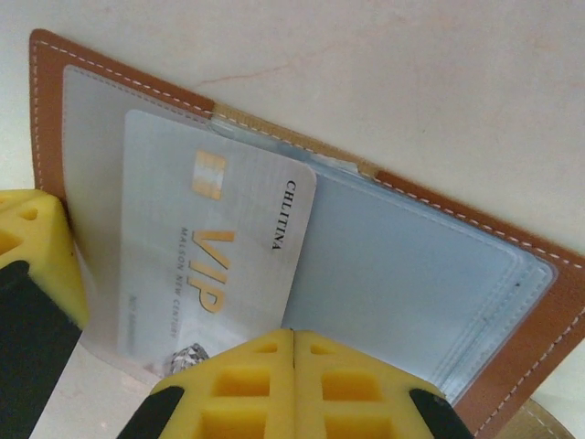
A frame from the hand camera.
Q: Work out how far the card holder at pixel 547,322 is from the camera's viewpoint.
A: 0.087 m
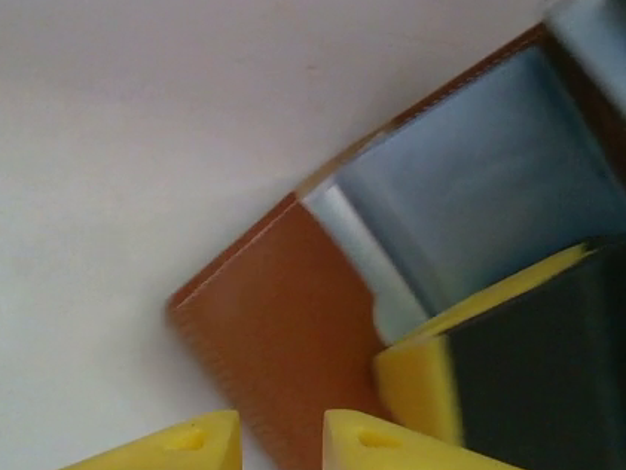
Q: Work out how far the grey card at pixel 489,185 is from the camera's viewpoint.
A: 0.208 m
